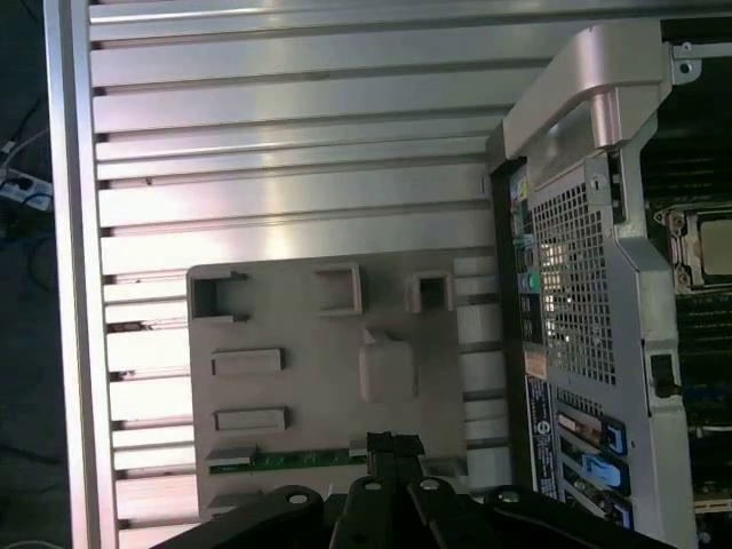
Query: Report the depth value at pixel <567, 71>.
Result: 22.8 centimetres
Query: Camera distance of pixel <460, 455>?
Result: 36.4 centimetres
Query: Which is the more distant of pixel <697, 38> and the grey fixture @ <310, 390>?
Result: the grey fixture @ <310, 390>
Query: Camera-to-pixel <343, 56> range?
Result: 38.0 centimetres
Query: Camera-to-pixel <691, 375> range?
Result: 35.8 centimetres
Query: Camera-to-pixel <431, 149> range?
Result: 37.9 centimetres
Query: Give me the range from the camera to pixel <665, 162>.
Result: 36.3 centimetres
